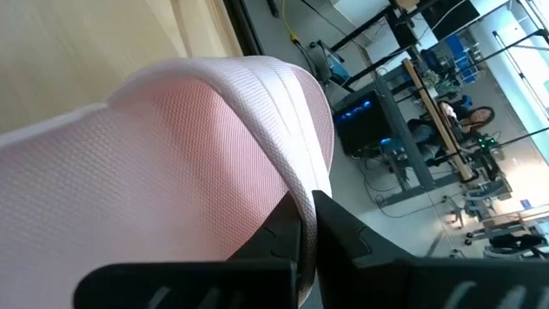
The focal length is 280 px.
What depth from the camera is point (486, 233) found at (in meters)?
4.325

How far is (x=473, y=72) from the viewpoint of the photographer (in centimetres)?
447.7

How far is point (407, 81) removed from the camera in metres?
2.906

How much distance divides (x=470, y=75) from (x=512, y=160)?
4.906 feet

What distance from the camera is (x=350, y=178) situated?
2.669 m

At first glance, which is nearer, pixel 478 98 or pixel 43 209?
pixel 43 209

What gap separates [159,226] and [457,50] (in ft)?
19.192

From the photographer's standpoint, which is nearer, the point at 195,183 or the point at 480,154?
the point at 195,183

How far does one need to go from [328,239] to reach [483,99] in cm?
542.3

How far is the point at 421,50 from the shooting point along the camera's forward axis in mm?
2972

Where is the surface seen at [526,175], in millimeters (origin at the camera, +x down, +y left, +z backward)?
(320, -3777, -4082)

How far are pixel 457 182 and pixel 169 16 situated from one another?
3029 mm

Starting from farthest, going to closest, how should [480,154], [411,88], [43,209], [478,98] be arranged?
[478,98], [411,88], [480,154], [43,209]

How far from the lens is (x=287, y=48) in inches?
111.19

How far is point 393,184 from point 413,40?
4.964 ft

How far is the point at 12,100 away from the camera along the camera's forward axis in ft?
0.396

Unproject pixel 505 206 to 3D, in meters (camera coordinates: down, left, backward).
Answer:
(0.816, -3.635, -4.306)

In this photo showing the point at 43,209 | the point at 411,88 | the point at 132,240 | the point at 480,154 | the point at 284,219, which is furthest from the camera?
the point at 411,88

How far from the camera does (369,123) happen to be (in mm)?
2701

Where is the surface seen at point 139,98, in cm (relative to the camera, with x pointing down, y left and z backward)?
(-2.3, 5.5, -11.6)

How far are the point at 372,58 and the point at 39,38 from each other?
4.796 metres

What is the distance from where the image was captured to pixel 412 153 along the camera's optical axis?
266.1 centimetres
